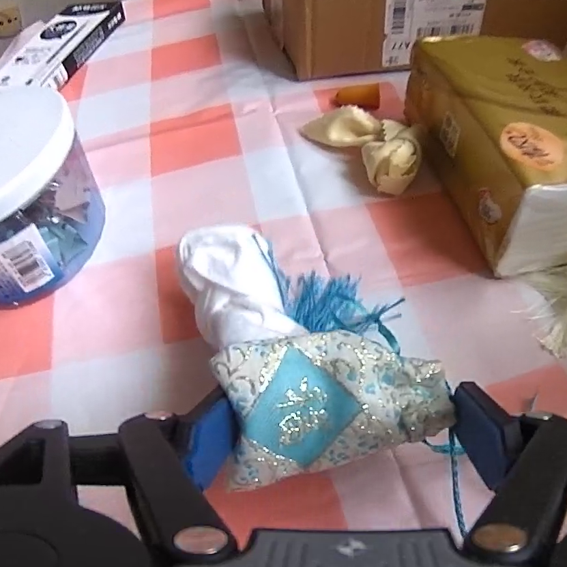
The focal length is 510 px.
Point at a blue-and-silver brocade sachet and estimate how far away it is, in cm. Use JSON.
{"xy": [329, 406], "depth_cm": 13.5}
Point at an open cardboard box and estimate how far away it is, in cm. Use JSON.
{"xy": [411, 17], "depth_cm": 31.2}
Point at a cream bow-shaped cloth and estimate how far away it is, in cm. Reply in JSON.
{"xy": [370, 143], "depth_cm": 26.5}
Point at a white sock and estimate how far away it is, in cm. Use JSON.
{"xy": [234, 283], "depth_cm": 16.0}
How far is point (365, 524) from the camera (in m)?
0.167
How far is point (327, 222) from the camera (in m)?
0.257
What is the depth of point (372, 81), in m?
0.340
